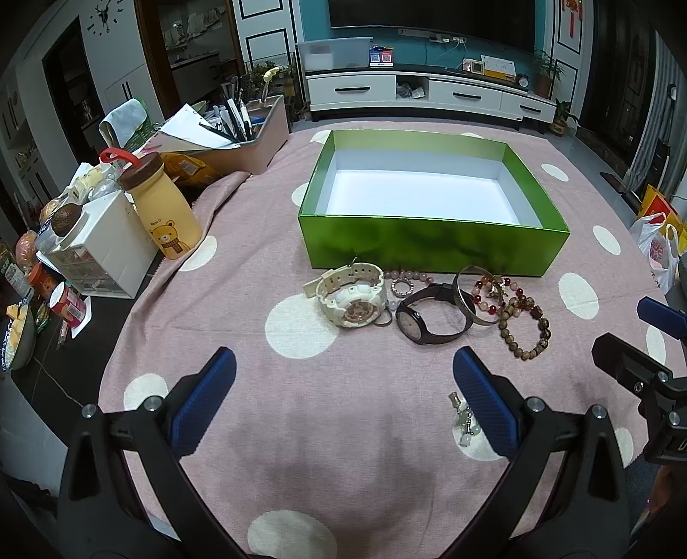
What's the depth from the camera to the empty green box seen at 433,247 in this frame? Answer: 9.4 inches
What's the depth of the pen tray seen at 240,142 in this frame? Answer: 15.0 inches
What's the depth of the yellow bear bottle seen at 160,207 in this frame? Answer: 10.3 inches
